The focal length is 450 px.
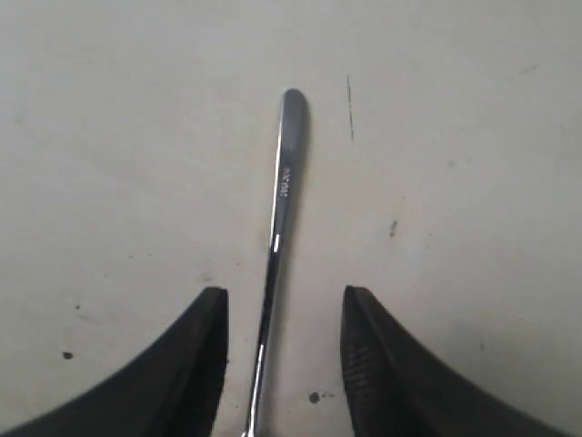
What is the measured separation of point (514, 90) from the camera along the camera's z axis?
0.22m

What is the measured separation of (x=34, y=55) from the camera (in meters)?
0.17

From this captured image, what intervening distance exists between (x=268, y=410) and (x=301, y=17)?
168 millimetres

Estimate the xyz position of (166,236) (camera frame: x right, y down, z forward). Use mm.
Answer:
(-49, 15, 180)

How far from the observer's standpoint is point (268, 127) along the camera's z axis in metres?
0.19

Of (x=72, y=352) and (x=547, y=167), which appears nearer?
(x=72, y=352)

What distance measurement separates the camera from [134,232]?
0.18 meters

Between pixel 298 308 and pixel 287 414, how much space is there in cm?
4.4

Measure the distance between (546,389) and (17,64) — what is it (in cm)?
27.2

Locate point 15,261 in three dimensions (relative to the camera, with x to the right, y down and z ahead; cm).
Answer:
(-10.1, 2.3, 16.7)

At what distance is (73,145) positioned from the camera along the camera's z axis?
0.17 meters

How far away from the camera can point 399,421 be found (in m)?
0.07

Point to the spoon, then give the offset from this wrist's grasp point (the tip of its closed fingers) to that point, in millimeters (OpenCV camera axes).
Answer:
(284, 182), offset (-2, -39, 71)

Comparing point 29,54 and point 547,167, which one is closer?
point 29,54

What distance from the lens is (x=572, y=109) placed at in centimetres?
22.9

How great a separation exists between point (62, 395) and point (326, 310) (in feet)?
0.35

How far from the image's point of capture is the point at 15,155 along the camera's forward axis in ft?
0.55
